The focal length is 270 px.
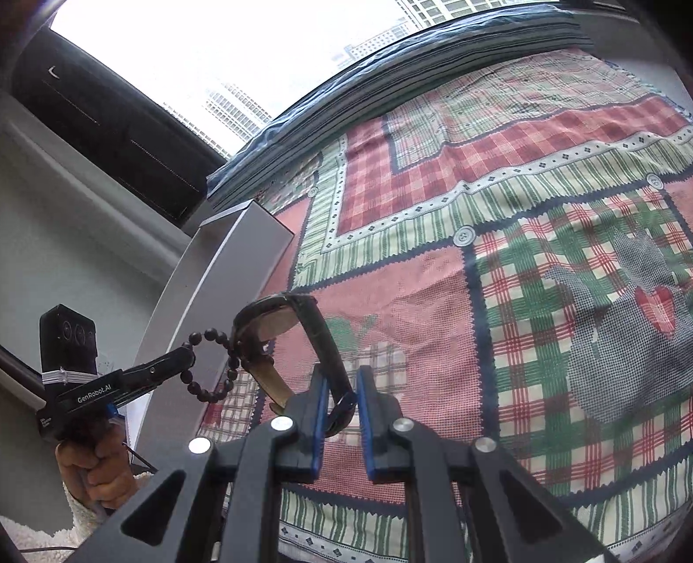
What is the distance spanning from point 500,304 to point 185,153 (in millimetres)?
1048

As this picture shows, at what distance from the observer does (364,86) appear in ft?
1.58

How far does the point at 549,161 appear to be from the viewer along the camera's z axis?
20.9 cm

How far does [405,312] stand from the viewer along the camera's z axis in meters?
0.24

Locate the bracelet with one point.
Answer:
(209, 365)

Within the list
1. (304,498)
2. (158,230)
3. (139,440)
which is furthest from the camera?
(158,230)

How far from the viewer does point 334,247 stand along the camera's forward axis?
362 mm

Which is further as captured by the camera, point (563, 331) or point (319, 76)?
point (319, 76)

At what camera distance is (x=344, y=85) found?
0.49 meters

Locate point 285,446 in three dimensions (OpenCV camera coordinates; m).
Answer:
(-0.018, 0.049, 0.069)

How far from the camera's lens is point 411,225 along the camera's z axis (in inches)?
11.54

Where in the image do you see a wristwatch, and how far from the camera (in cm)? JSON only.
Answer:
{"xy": [275, 330], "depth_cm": 13.4}

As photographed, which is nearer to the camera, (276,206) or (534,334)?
(534,334)

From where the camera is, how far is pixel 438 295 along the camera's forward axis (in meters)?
0.22

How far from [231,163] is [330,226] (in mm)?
570

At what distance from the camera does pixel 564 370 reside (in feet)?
0.41

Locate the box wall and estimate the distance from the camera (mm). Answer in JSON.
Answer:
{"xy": [213, 313], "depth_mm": 368}

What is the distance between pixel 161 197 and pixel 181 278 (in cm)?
63.3

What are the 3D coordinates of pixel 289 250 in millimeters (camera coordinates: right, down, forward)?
(-94, -51, 438)

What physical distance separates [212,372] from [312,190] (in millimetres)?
379
